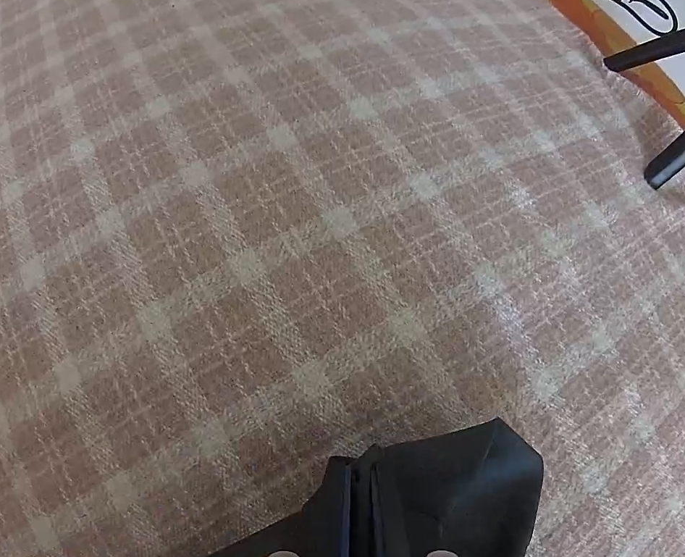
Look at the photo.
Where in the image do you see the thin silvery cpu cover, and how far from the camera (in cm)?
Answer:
This photo doesn't show any thin silvery cpu cover.
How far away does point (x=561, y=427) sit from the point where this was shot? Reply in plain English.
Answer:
It's about 13 centimeters away.
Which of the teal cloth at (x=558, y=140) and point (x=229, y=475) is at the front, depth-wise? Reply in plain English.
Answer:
This photo doesn't show any teal cloth.
